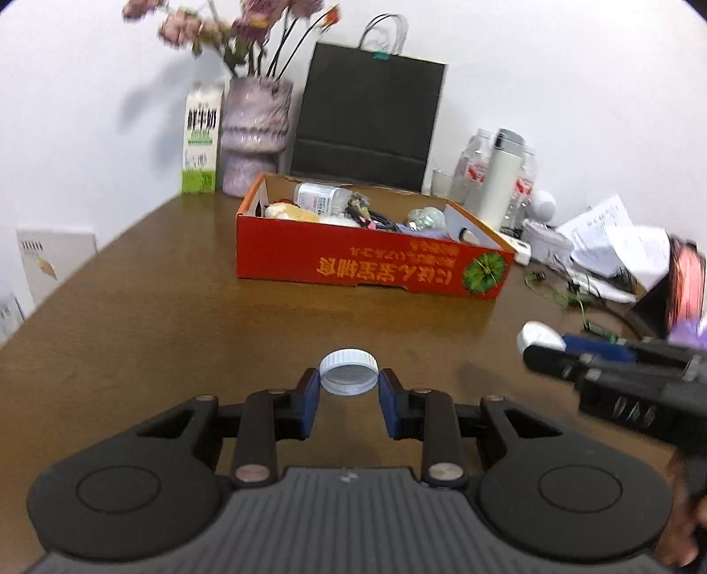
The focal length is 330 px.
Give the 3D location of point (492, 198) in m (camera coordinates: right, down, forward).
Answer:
(0.276, -0.188, 0.583)

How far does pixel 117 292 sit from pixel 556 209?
3.057ft

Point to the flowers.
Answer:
(230, 26)

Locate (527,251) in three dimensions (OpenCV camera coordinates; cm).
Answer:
(31.8, -7.7, 53.0)

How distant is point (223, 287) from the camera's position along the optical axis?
0.320m

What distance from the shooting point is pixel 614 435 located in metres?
0.210

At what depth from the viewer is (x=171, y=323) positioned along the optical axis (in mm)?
257

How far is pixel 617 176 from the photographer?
66.9cm

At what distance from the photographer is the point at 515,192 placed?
669mm

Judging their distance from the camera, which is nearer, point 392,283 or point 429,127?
point 392,283

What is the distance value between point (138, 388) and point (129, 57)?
2.594 ft

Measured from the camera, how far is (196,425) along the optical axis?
0.249 ft

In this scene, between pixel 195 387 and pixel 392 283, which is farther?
pixel 392 283

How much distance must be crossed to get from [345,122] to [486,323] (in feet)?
1.395

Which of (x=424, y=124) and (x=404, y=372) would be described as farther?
(x=424, y=124)

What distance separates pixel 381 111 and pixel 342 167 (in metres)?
0.129

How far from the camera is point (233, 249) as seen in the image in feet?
1.299

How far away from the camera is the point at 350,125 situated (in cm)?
54.3
